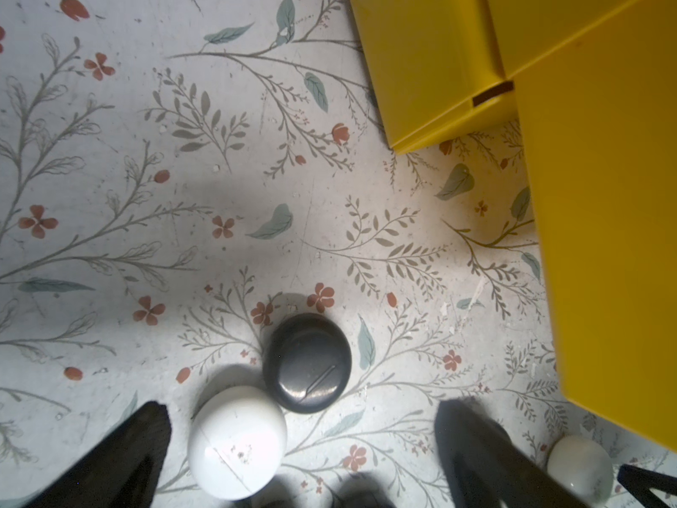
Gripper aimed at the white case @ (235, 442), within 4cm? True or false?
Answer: False.
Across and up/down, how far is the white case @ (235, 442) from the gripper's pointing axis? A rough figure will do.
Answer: 3cm to the left and 5cm down.
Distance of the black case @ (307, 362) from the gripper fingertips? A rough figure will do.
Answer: 5cm.
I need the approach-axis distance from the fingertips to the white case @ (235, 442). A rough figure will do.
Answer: 2cm.
